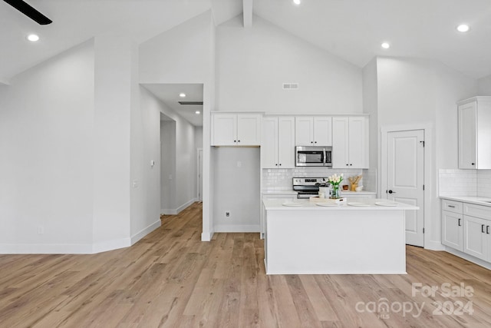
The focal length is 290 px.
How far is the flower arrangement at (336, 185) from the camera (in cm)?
385.4
